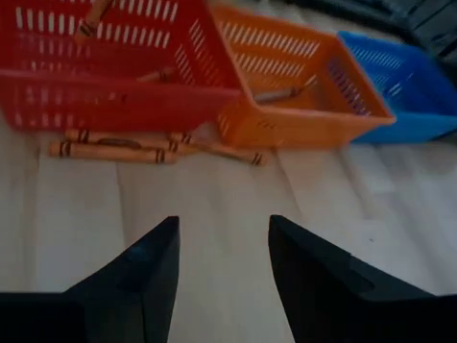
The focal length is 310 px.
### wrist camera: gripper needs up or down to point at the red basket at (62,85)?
up

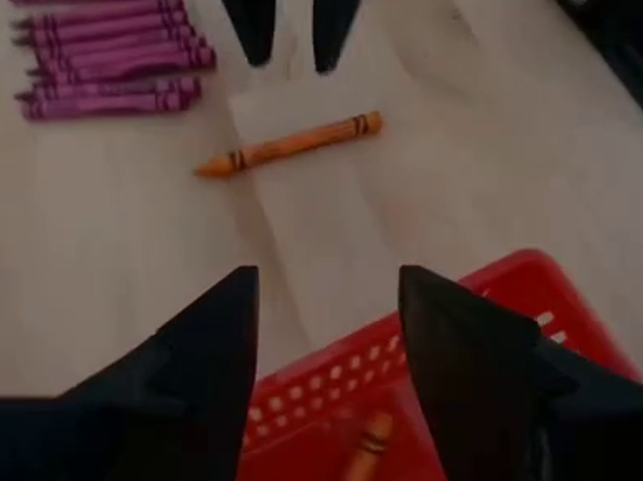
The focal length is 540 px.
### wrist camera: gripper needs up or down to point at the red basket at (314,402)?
down

